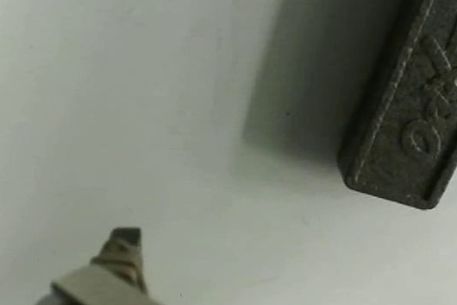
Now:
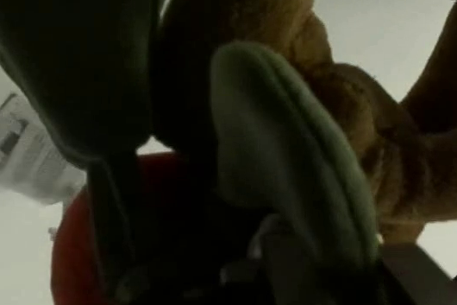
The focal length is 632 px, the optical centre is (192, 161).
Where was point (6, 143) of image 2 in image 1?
out of view
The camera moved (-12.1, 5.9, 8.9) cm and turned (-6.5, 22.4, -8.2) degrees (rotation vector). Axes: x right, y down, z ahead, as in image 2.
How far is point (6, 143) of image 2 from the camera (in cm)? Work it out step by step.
In image 1: out of view, so can't triangulate
Estimated depth ≈ 28.5 cm
